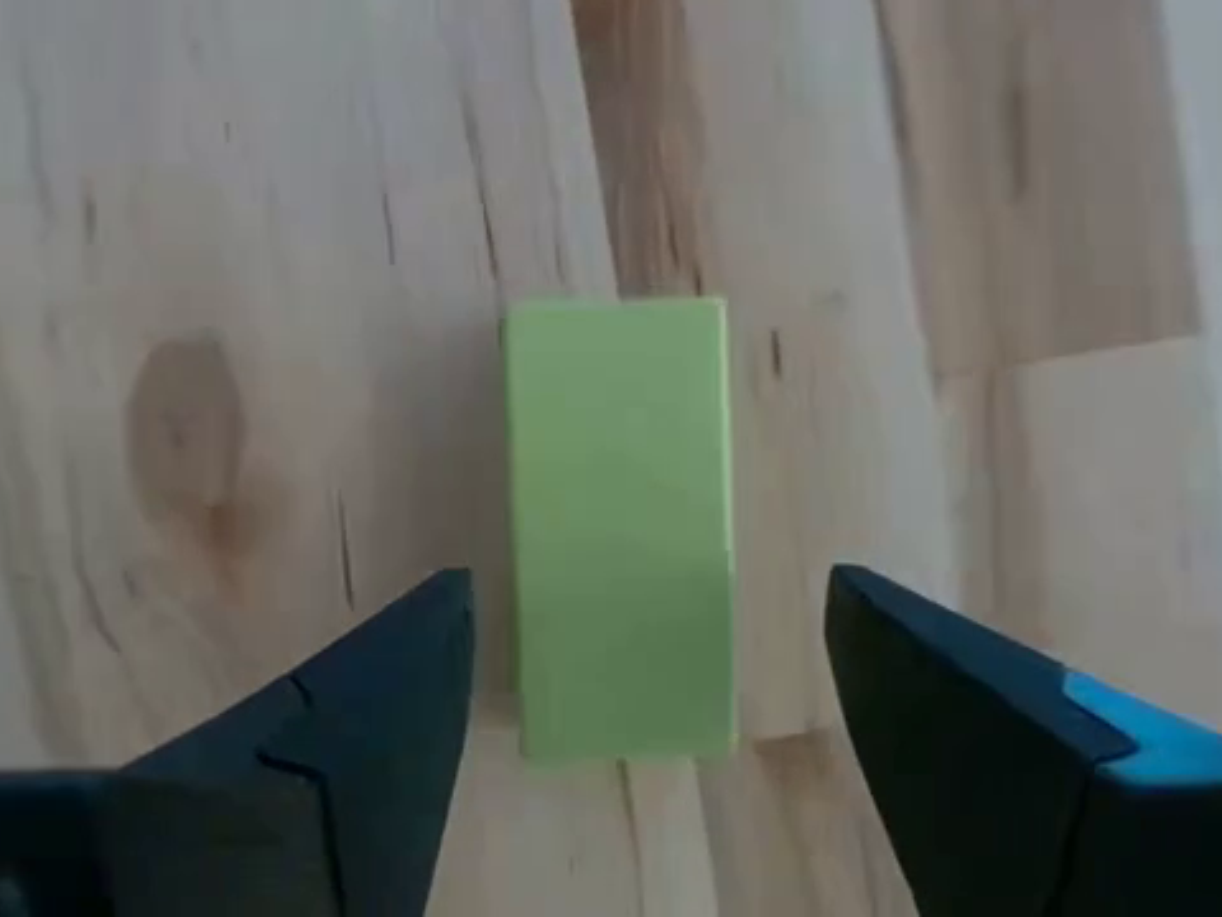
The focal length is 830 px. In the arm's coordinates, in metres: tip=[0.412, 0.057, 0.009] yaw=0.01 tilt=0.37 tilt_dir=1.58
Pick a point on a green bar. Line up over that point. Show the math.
Green bar: at (619, 526)
Going straight down, the gripper lands at: (655, 601)
Error right in the picture: about -0.005 m
Error up in the picture: about 0.010 m
Picture right, in the arm's axes = (cos(yaw), sin(yaw)) = (cos(0.01), sin(0.01)) = (1.000, 0.010)
Picture up, in the arm's axes = (-sin(yaw), cos(yaw)) = (-0.010, 1.000)
Move = error right * picture right + error up * picture up = -0.005 * (1.000, 0.010) + 0.010 * (-0.010, 1.000) = (-0.005, 0.010) m
Goal = tip + move = (0.412, 0.057) + (-0.005, 0.010) = (0.407, 0.067) m
Distance to move = sqrt((-0.005)^2 + 0.010^2) = 0.011 m
Lined up before the move (within 0.02 m)? 0.011 < 0.02, so yes
